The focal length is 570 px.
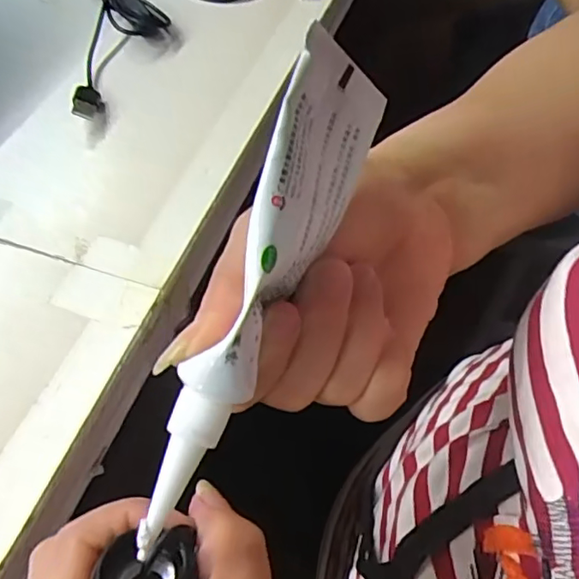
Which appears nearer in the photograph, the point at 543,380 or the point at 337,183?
the point at 337,183

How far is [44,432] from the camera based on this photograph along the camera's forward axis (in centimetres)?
23.2

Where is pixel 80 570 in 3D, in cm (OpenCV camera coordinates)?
(-6.0, 8.0, 16.3)

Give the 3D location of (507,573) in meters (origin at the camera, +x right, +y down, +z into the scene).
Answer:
(0.082, 0.106, 0.214)

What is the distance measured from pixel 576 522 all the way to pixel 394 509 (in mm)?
119

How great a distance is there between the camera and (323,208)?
16.9cm

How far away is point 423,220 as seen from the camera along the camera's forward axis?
200 mm

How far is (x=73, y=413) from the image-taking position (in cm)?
23.7

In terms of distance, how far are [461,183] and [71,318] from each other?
7.08 inches

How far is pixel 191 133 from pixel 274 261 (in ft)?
0.692

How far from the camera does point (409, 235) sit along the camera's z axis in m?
0.197

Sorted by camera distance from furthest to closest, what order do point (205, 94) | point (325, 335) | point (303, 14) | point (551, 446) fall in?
point (303, 14)
point (205, 94)
point (551, 446)
point (325, 335)

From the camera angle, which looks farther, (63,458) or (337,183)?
(63,458)

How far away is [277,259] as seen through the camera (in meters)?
0.151

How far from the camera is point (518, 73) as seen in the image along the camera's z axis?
278 mm

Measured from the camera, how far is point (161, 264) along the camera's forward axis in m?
0.277

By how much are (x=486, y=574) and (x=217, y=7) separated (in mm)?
379

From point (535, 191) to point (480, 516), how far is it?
137mm

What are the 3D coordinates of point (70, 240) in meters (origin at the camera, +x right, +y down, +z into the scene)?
(-0.109, -0.025, 0.286)

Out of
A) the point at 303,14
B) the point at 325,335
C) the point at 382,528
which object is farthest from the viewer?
the point at 303,14

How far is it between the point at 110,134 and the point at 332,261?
0.215m

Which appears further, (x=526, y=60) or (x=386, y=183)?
(x=526, y=60)

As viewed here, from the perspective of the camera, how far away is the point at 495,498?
0.232m
